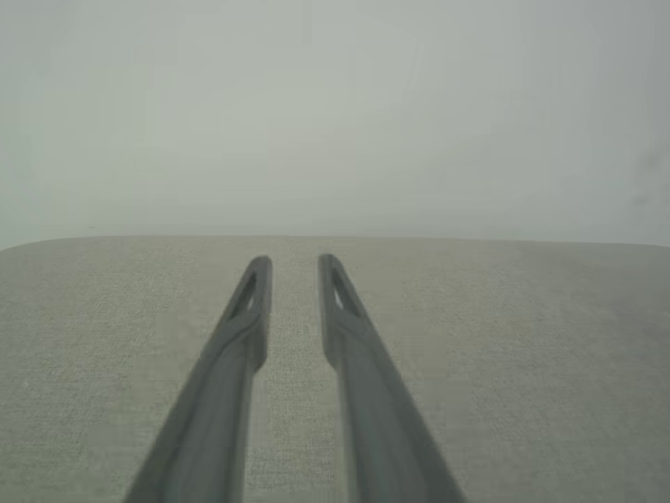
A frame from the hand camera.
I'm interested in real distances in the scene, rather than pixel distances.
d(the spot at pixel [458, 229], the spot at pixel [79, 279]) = 64 cm.
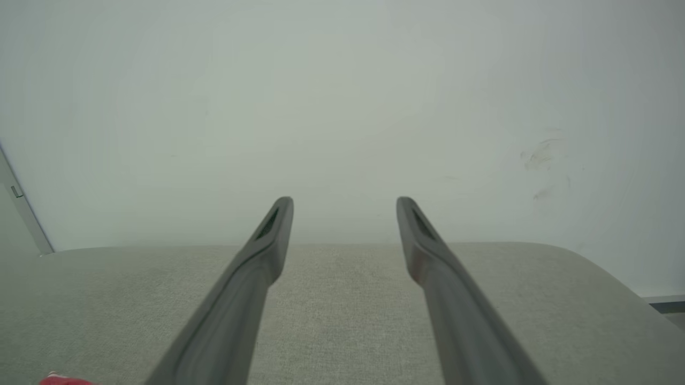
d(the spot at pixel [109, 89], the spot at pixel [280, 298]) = 64 cm.
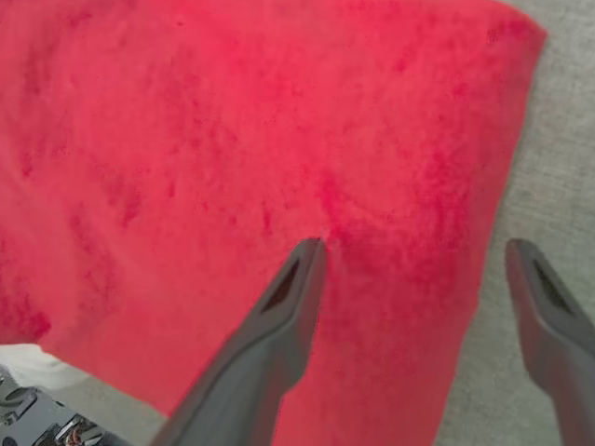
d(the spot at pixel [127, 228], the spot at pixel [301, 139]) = 7 cm.
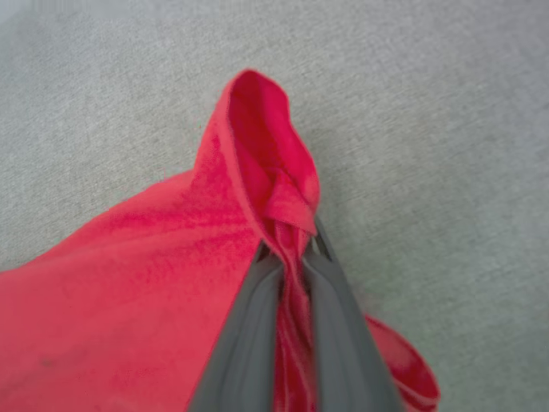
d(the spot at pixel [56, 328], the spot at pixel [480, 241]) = 22 cm.
